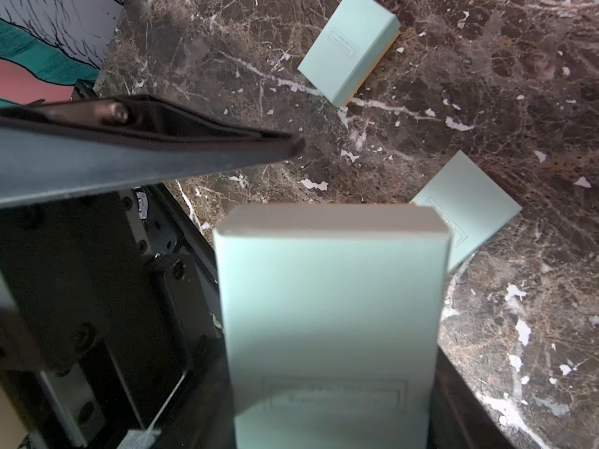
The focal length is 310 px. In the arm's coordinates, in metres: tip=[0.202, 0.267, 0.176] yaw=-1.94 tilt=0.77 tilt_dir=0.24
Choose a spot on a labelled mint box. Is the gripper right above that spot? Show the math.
Labelled mint box: at (474, 205)
Spot straight below the gripper: (327, 358)
Offset right in the picture ≈ 0.035 m
Offset up in the picture ≈ 0.053 m
Picture right, in the arm's axes = (cos(yaw), sin(yaw)) = (cos(-1.94), sin(-1.94)) = (-0.361, -0.933)
Picture up, in the arm's axes = (-sin(yaw), cos(yaw)) = (0.933, -0.361)
Move = offset right × picture right + offset up × picture up = 0.035 × (-0.361, -0.933) + 0.053 × (0.933, -0.361) = (0.037, -0.052) m
Goal = tip + move = (0.202, 0.267) + (0.037, -0.052) = (0.239, 0.215) m
Length of the move = √(0.037² + (-0.052)²) = 0.064 m
Lined up (within 0.02 m)? 0.064 ≥ 0.02, so no
